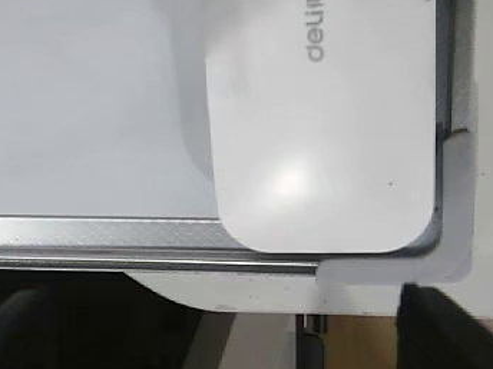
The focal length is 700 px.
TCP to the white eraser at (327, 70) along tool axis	8.0cm.
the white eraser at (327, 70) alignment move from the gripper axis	Right: 2.9cm; up: 2.5cm.
